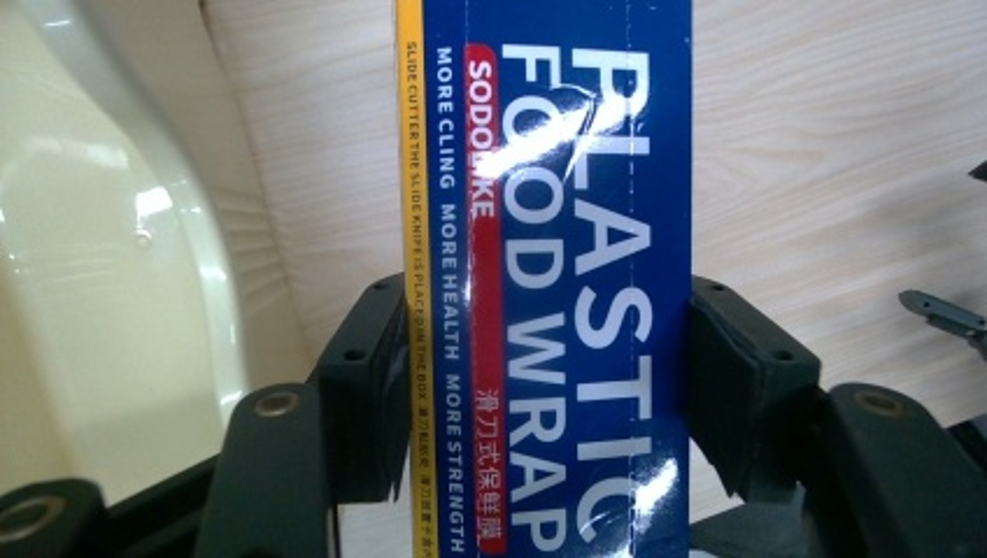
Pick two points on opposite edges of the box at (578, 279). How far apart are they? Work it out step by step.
Actual size ≈ 5.0 cm
Opposite edges: (406, 279), (687, 279)
Apparent size = 687 − 406 = 281 px
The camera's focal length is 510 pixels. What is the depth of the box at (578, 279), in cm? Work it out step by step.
Depth = focal length × actual size ÷ apparent size = 510 × 5.0 ÷ 281 = 9.1 cm
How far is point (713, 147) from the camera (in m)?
0.338
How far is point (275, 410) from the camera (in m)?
0.067
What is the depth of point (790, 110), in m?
0.345
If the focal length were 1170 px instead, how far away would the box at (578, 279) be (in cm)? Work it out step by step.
Depth = focal length × actual size ÷ apparent size = 1170 × 5.0 ÷ 281 = 20.8 cm
